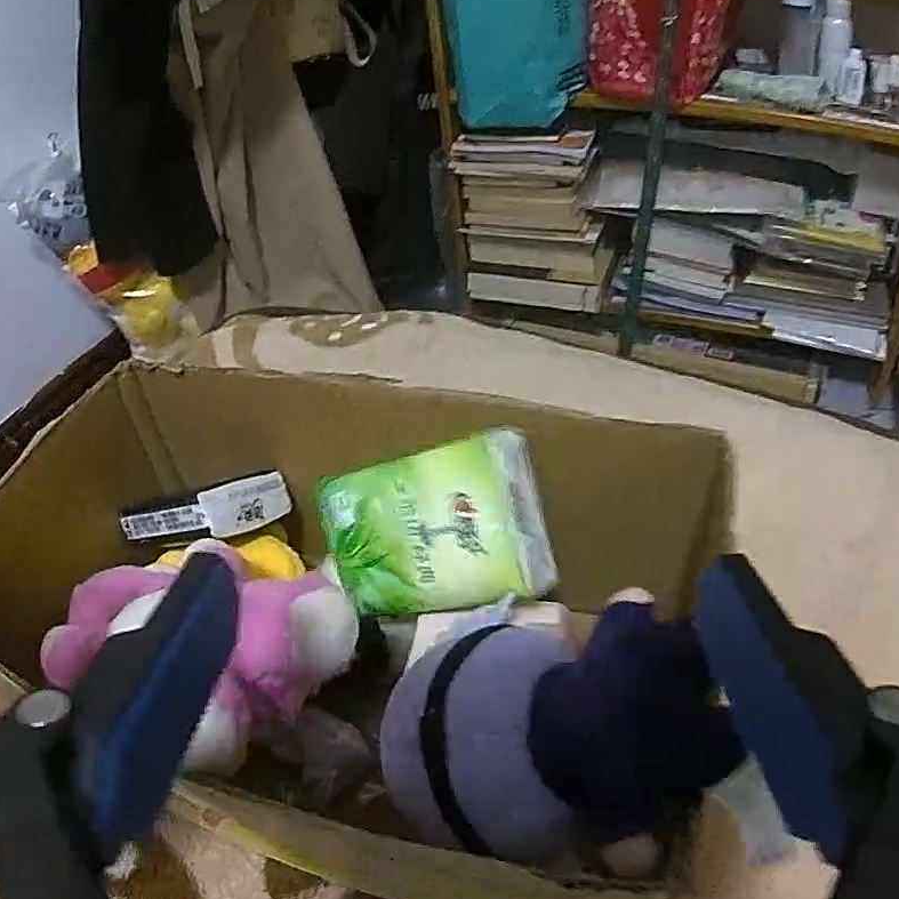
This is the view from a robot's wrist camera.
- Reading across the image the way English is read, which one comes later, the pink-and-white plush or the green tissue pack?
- the green tissue pack
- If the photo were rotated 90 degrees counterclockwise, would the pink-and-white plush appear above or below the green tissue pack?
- below
